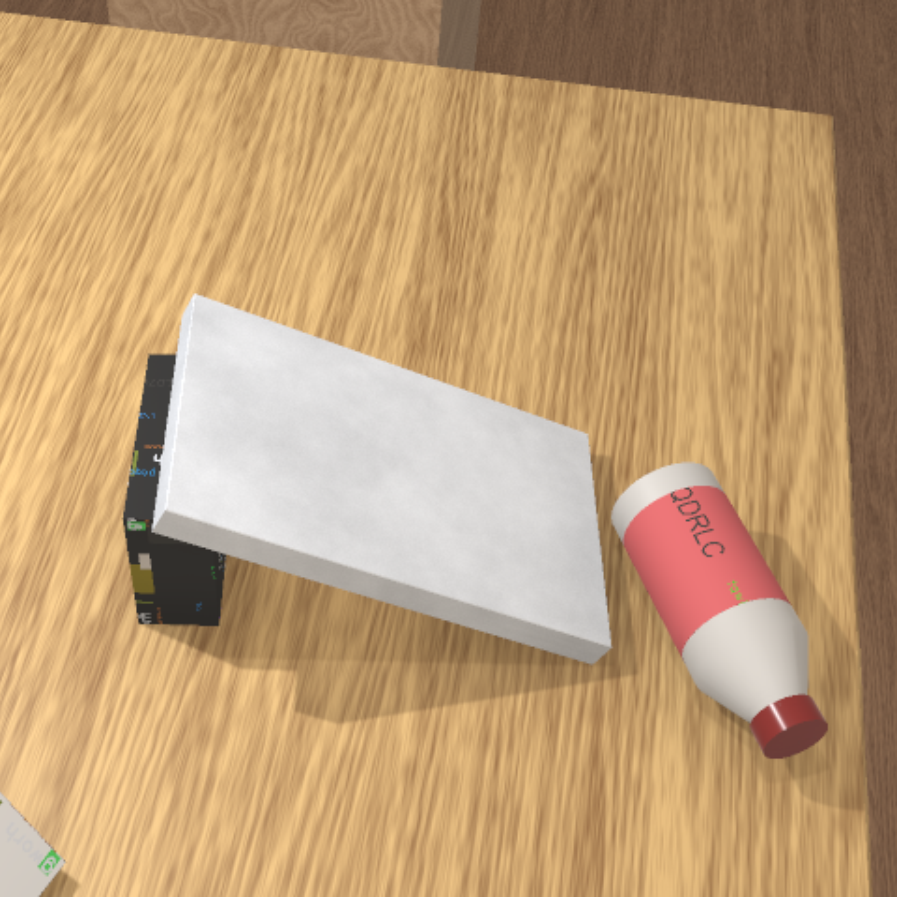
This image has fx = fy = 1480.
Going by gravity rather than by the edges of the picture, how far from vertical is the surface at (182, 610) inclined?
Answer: About 0°
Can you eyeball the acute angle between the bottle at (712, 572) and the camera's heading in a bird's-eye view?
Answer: About 23°
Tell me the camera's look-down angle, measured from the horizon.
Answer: About 48°
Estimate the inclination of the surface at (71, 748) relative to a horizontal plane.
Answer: About 0°
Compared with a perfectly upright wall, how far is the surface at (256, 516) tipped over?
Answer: About 66°
